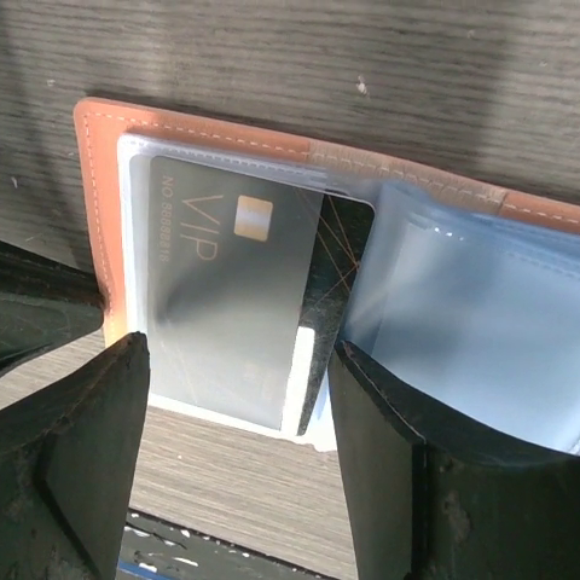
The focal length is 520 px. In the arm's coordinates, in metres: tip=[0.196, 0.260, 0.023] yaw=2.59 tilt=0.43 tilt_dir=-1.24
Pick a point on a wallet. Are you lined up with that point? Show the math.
Wallet: pixel (556, 313)
Spot straight below the gripper: (243, 341)
Error right in the picture ≈ 0.076 m
Error up in the picture ≈ 0.027 m
Picture right, in the arm's axes = (cos(yaw), sin(yaw)) = (cos(2.59), sin(2.59)) = (-0.852, 0.524)
Picture up, in the arm's axes = (-sin(yaw), cos(yaw)) = (-0.524, -0.852)
Move = error right · picture right + error up · picture up = 0.076 · (-0.852, 0.524) + 0.027 · (-0.524, -0.852) = (-0.079, 0.017) m
Target = tip + move = (0.196, 0.260) + (-0.079, 0.017) = (0.117, 0.277) m
Distance to move = √((-0.079)² + 0.017²) = 0.081 m
Lined up (within 0.02 m)? 0.081 ≥ 0.02, so no
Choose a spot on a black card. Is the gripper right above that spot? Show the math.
Black card: pixel (257, 241)
Spot straight below the gripper: (243, 341)
Error right in the picture ≈ 0.005 m
Error up in the picture ≈ 0.035 m
Picture right, in the arm's axes = (cos(yaw), sin(yaw)) = (cos(2.59), sin(2.59)) = (-0.852, 0.524)
Picture up, in the arm's axes = (-sin(yaw), cos(yaw)) = (-0.524, -0.852)
Move = error right · picture right + error up · picture up = 0.005 · (-0.852, 0.524) + 0.035 · (-0.524, -0.852) = (-0.023, -0.027) m
Target = tip + move = (0.196, 0.260) + (-0.023, -0.027) = (0.173, 0.233) m
Distance to move = √((-0.023)² + (-0.027)²) = 0.035 m
Lined up (within 0.02 m)? 0.035 ≥ 0.02, so no
